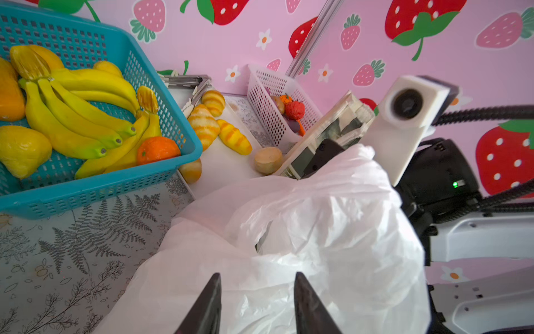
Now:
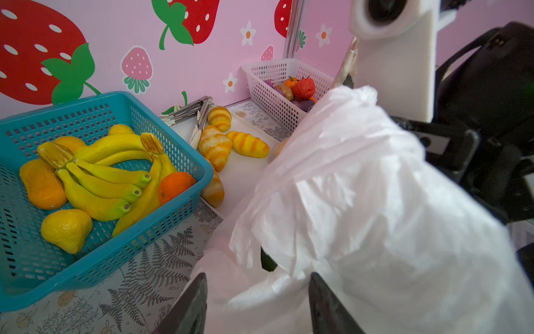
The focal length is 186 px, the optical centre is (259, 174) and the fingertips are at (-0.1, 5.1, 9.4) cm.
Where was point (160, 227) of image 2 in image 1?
[132, 184]
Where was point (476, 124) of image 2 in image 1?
[415, 192]
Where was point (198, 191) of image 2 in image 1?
[182, 163]
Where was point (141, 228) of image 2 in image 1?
[115, 179]
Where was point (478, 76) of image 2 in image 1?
[424, 164]
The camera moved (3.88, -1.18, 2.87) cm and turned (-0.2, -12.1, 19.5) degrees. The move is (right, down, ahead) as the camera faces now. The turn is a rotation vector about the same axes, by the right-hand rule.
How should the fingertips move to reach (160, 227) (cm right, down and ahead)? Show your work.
Match in image 1: (132, 184)
Lens distortion: small
Without the rotation = (132, 184) rotated by (0.2, 12.1, -19.5) degrees = (191, 214)
Shift in x = 191 - 160 = 31 px
Pixels from centre = 191 - 259 = -68 px
Depth = (focal length * move right - pixels from centre * move ahead) / shift = (186 * 3.88 - (-68) * 2.87) / 31 = (721.68 - (-195.16)) / 31 = 916.84 / 31 = 29.6 cm
Right of the camera ≈ -15.6 cm
Down from the camera ≈ 7.7 cm
From the fingertips = (right, down, depth) - fingertips = (-15.6, 7.7, 29.6) - (-0.1, 5.1, 9.4) = (-15.5, 2.6, 20.2) cm
Between the fingers? no
